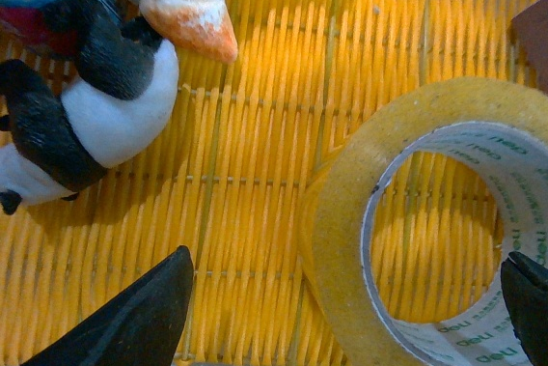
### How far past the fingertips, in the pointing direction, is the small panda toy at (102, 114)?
Around 1.6 in

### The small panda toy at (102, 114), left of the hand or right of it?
Left

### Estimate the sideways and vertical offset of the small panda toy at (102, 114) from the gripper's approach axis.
Left: 3.0 in, up: 1.0 in

